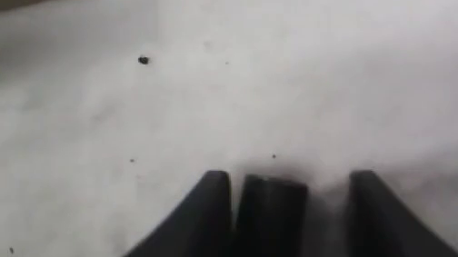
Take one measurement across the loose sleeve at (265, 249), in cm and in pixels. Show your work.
Real span ~ 1.8 cm
Edges: (231, 243), (298, 255)
Span in the image = sqrt((298 - 231)**2 + (255 - 243)**2) = 68 px
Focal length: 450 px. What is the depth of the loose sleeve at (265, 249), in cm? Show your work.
Distance from the camera = focal length * real span / span in the image = 450 * 1.8 / 68 = 11.9 cm
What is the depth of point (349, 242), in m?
0.117
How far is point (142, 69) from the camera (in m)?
0.148
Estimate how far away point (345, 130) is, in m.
0.132
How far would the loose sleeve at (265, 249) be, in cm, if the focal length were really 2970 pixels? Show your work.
Distance from the camera = focal length * real span / span in the image = 2970 * 1.8 / 68 = 78.6 cm
